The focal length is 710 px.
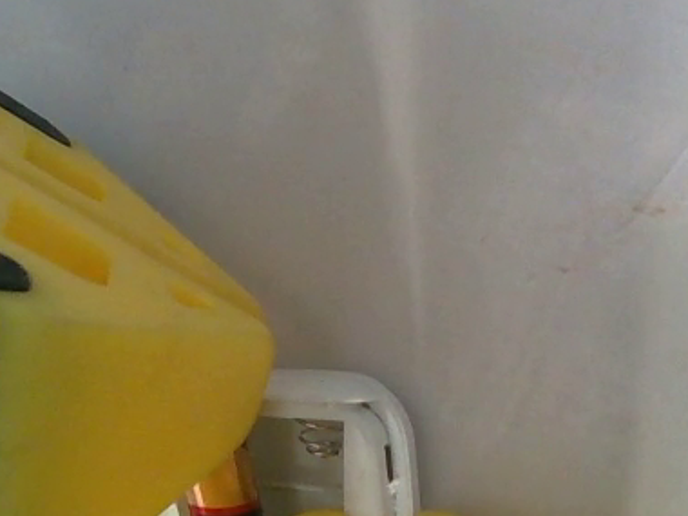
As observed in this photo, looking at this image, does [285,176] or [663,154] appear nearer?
[663,154]

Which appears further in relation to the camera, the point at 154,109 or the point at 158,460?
the point at 154,109

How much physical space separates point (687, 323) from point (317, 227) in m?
0.05

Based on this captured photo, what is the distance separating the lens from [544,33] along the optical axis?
0.09 m

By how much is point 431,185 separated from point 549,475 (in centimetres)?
4.1

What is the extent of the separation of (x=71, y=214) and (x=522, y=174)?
0.06 m

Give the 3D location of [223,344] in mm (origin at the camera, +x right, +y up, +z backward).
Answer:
(-12, -9, -71)

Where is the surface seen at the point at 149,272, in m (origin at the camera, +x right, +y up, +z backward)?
(-0.019, -0.001, -0.070)

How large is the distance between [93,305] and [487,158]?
0.06 metres

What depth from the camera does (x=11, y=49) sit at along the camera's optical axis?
137mm

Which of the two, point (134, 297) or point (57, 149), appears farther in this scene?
point (57, 149)

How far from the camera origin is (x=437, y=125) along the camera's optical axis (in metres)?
0.10

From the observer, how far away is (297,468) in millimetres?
95

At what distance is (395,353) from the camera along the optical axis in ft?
0.32

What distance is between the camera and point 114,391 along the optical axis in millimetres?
58

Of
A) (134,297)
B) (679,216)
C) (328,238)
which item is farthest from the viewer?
(328,238)

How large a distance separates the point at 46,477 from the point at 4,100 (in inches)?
2.11

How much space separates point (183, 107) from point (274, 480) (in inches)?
2.39

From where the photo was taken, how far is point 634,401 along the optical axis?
0.08 metres

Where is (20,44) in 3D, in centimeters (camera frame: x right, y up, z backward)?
(-6.0, 3.9, -13.5)

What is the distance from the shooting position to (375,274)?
3.94 inches

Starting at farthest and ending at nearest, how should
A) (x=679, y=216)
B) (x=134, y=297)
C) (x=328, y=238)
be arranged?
(x=328, y=238) > (x=679, y=216) > (x=134, y=297)

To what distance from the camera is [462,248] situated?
3.73 inches
